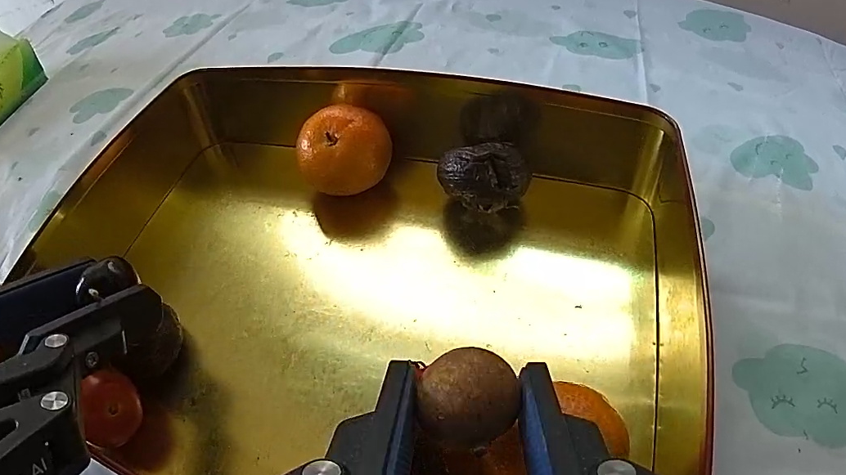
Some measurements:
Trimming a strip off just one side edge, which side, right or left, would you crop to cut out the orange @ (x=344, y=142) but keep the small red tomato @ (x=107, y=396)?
right
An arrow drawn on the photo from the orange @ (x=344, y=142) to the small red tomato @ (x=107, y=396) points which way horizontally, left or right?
left
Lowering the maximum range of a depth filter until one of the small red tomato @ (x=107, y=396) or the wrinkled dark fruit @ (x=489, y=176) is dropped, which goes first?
the wrinkled dark fruit
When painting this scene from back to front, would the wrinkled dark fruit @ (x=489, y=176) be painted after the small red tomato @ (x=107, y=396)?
no
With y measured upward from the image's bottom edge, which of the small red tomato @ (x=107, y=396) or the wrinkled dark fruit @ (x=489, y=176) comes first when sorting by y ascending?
the small red tomato
